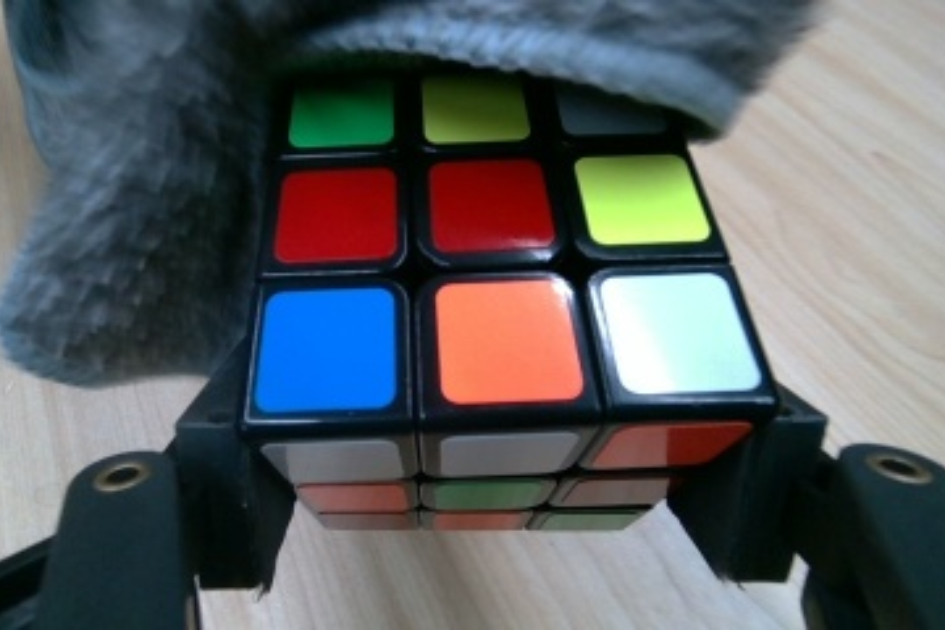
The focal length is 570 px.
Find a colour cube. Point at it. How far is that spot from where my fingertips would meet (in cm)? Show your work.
Where the fingertips would meet: at (469, 358), depth ≈ 11.2 cm
Colour cube: at (507, 371), depth ≈ 6.5 cm
Ahead = object depth − fingertip depth = 6.5 − 11.2 = -4.7 cm
Right of the fingertips ≈ 0.1 cm
Down from the fingertips ≈ -0.2 cm
Total distance = √(ahead² + right² + down²) = √((-4.7)² + 0.1² + (-0.2)²) = 4.7 cm
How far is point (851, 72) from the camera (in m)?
0.272
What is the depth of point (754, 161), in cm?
24.0
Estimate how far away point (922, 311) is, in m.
0.199
